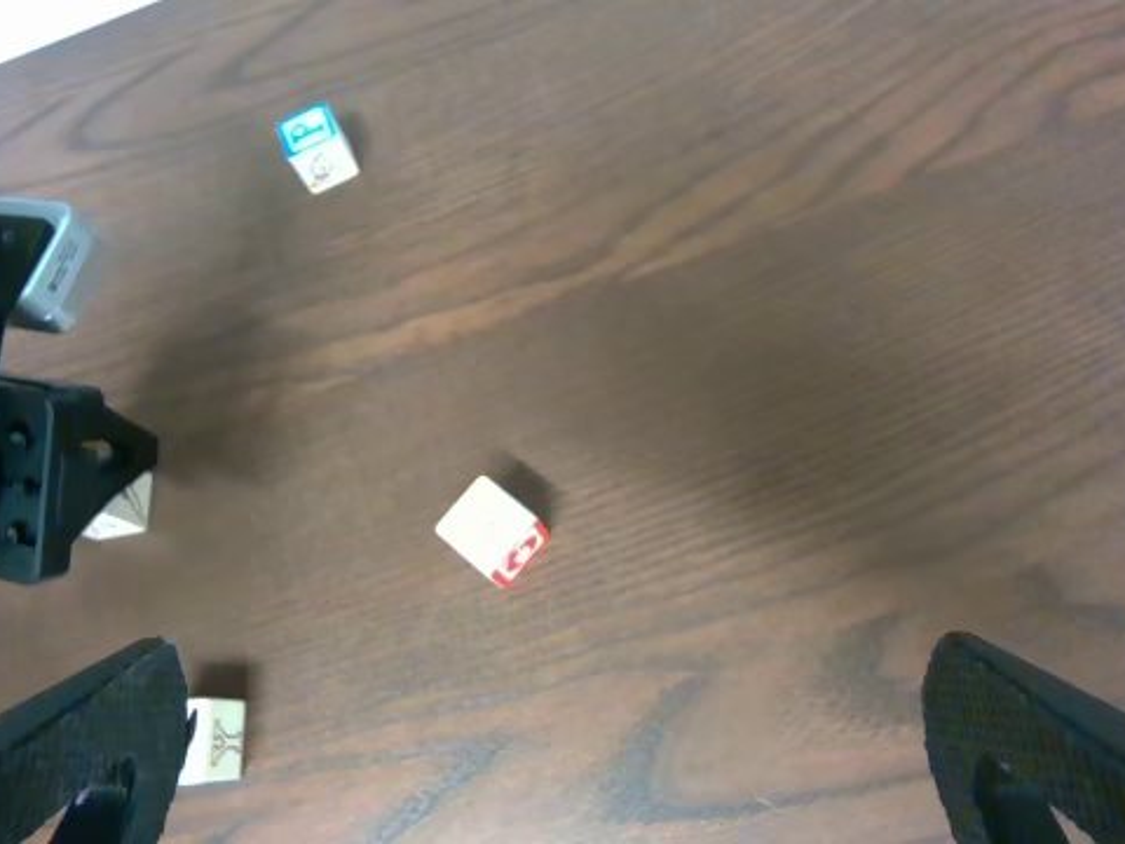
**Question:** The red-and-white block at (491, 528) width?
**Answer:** 38 mm

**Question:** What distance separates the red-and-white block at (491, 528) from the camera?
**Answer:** 300 mm

